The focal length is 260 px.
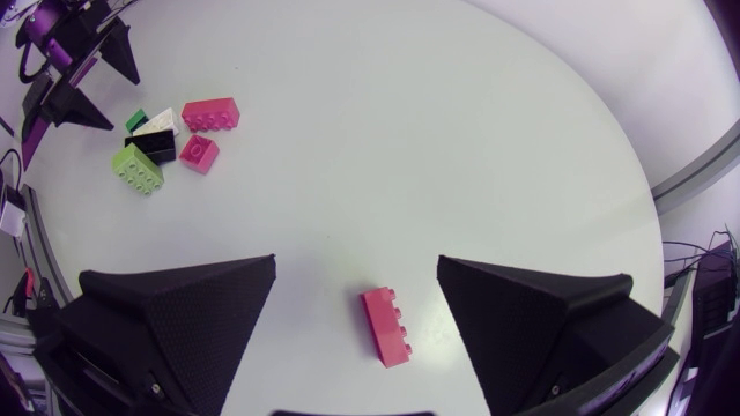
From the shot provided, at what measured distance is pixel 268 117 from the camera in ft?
0.902

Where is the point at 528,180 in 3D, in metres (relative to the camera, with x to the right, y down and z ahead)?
(0.206, -0.017, 0.274)

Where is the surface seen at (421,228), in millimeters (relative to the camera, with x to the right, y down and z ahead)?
(57, 31, 241)

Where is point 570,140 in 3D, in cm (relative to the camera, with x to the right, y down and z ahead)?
(33.4, -8.6, 31.3)

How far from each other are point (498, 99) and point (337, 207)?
0.901ft

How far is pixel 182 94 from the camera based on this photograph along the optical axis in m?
0.283

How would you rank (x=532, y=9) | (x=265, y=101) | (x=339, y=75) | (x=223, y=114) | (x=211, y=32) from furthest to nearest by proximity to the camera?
(x=532, y=9) > (x=211, y=32) > (x=339, y=75) > (x=265, y=101) > (x=223, y=114)

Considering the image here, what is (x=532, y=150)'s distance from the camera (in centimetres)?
29.2

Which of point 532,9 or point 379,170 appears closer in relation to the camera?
point 379,170

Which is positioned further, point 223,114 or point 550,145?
point 550,145

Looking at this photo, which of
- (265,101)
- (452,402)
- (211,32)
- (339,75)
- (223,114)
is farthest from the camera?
(211,32)

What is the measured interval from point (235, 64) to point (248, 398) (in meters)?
0.399

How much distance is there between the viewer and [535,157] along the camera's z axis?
28.9cm

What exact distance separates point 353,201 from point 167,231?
197 mm

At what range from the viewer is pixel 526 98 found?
332 mm

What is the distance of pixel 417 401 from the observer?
0.585 ft

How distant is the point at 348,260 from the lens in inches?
8.83

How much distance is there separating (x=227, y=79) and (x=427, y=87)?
0.265 metres

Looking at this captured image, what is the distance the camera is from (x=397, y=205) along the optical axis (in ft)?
0.812

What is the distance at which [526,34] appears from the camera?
1.433 feet

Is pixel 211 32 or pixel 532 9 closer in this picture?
pixel 211 32

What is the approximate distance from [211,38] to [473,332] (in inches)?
19.62

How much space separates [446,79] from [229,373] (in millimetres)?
376
